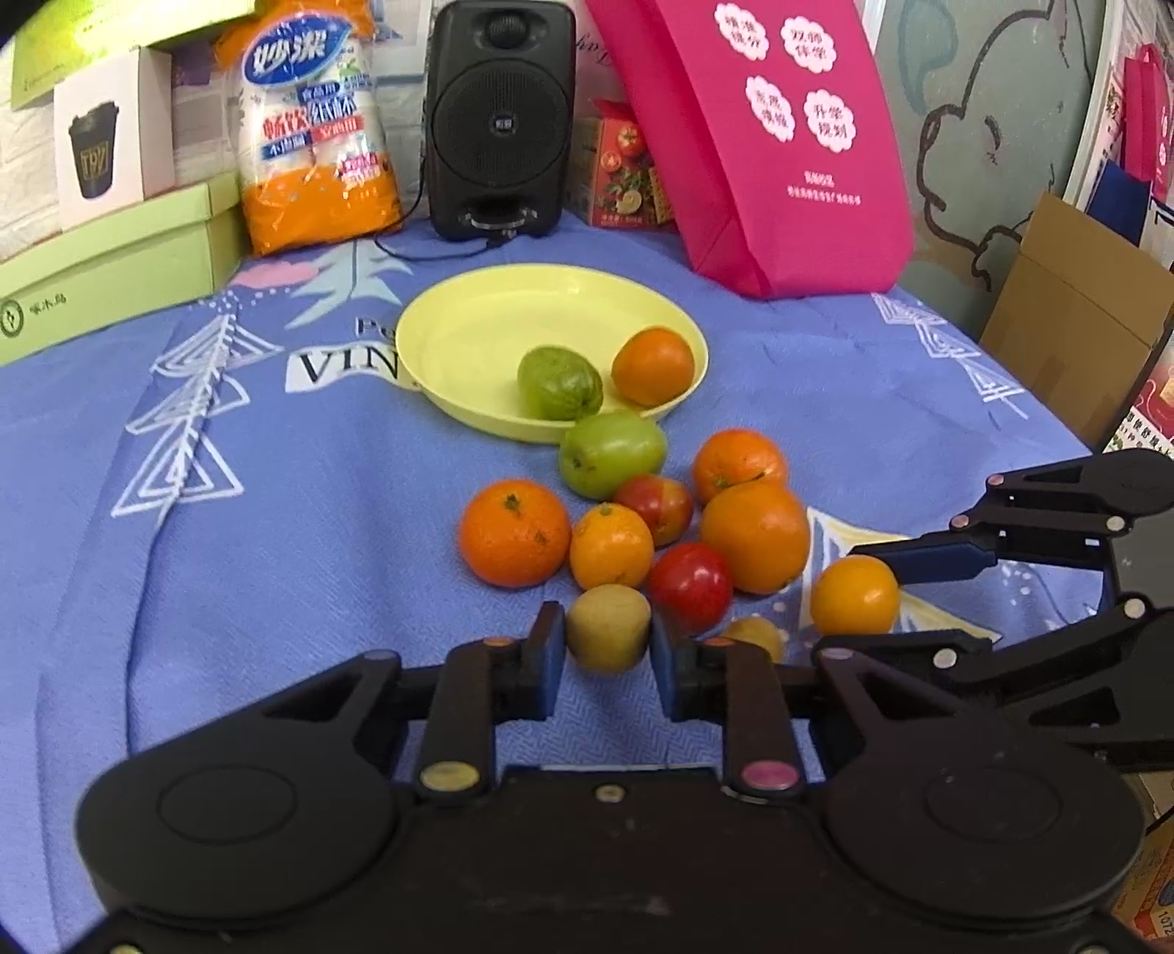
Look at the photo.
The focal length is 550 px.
Which sits closer to the camera, the pink bag or the small brown kiwi, in this frame?
The small brown kiwi, I think.

open gripper how much for the green fruit?
Just about 0.041m.

How far are the orange cup pack located at (316,125) and the small brown kiwi located at (607,637) from each other?
approx 0.474m

Depth reading at the green fruit?
I'd estimate 0.252m.

